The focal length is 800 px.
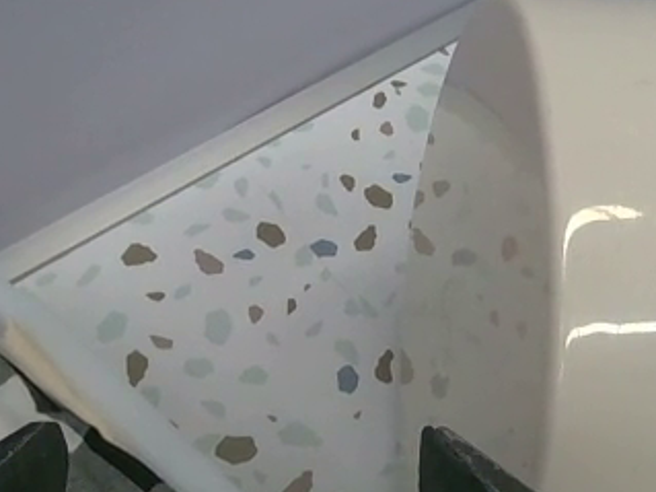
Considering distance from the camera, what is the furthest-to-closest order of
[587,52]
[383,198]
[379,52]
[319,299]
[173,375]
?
1. [379,52]
2. [383,198]
3. [319,299]
4. [173,375]
5. [587,52]

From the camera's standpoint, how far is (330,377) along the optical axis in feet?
1.418

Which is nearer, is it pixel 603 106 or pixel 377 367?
pixel 603 106

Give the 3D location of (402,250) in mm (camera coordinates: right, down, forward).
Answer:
(43, 3, 476)

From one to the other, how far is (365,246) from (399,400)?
0.318 ft

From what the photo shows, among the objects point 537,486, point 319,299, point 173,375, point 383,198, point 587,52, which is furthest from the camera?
point 383,198

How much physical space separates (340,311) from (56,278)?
0.162 meters

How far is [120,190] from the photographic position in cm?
49.3

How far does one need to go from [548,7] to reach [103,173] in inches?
12.68

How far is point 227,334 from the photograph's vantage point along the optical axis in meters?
0.439

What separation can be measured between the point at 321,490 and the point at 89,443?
5.52 inches

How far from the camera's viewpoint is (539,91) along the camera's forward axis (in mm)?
217

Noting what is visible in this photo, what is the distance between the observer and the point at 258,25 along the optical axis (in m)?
0.479

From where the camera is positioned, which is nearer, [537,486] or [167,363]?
[537,486]

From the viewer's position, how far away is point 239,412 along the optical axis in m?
0.418

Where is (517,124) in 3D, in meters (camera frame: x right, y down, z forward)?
(0.052, -0.033, 0.230)

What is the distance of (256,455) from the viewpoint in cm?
40.7

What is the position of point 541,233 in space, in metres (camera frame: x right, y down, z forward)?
(0.053, -0.003, 0.202)

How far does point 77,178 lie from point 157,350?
0.122 metres

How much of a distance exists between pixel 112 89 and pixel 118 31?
0.127 feet

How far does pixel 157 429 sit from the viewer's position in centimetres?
30.5

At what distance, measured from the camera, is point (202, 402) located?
41.8 centimetres

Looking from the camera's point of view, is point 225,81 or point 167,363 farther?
point 225,81
